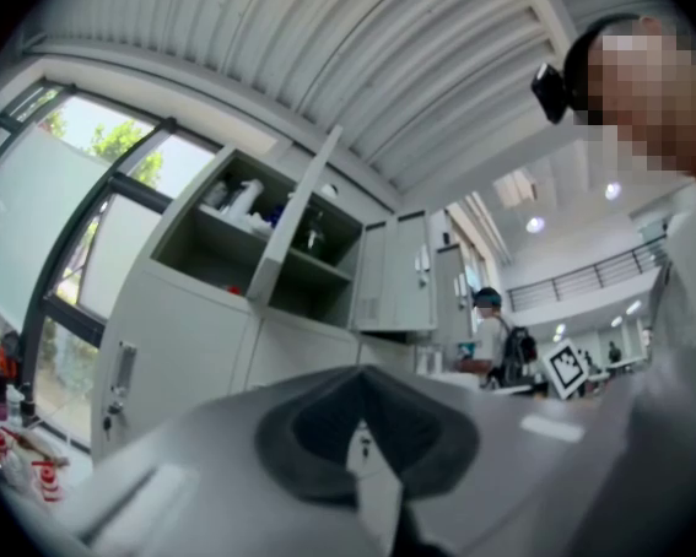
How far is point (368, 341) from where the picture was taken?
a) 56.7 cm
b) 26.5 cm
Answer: a)
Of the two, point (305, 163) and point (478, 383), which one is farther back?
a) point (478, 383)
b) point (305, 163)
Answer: b)
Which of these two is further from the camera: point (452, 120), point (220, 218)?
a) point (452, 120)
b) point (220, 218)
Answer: a)
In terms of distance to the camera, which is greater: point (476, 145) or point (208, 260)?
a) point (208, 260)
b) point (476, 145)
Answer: b)
